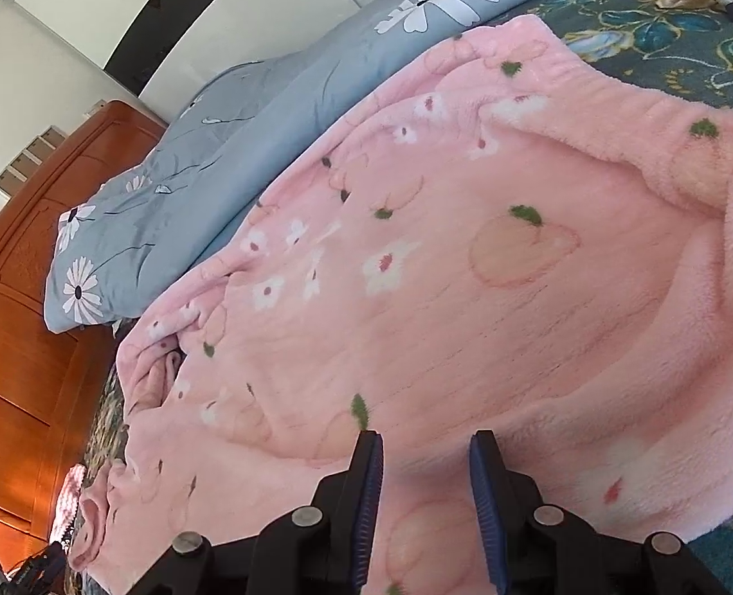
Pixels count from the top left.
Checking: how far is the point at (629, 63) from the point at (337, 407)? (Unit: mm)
roughly 281 millimeters
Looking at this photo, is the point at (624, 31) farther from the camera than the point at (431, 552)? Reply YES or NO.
YES
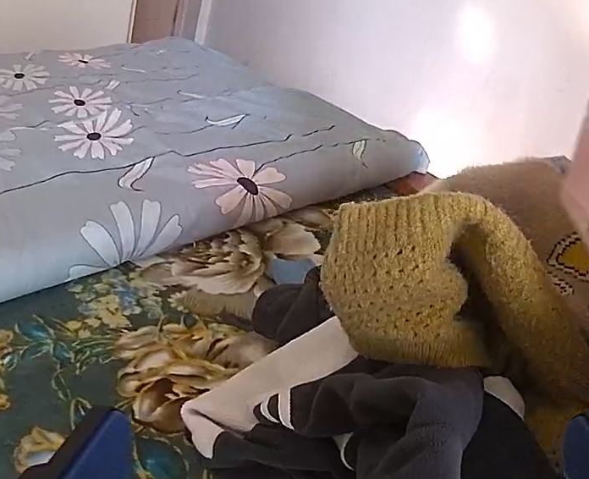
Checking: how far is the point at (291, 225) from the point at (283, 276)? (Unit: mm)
roughly 137 millimeters
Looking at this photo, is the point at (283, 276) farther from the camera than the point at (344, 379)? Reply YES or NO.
YES
